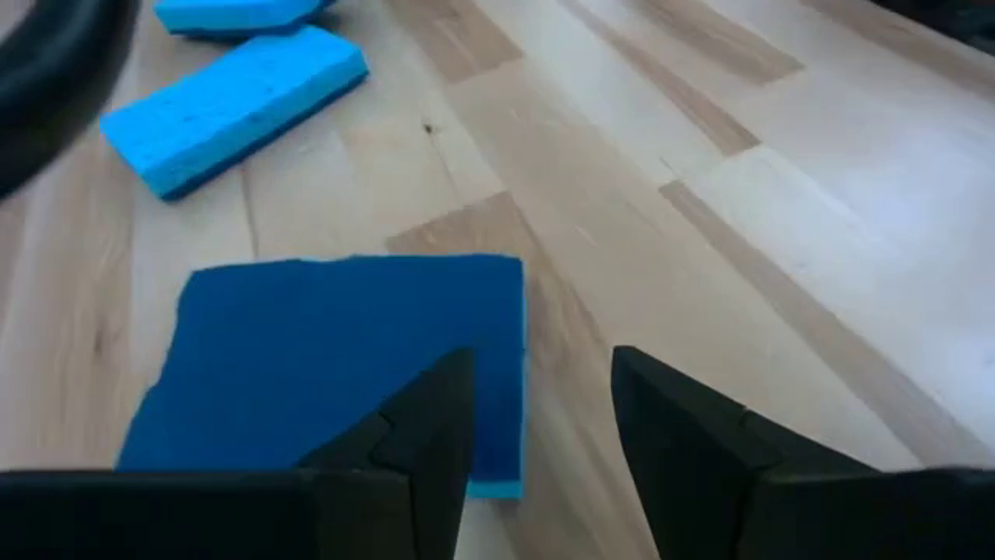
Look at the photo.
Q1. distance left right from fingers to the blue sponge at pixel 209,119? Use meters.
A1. 0.131 meters to the left

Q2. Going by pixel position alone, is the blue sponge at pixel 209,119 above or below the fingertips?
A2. Above

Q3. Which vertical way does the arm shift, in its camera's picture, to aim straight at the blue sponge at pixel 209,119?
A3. Up

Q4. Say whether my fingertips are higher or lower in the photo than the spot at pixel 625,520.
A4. Higher

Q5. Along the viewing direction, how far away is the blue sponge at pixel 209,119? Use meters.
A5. 0.206 meters

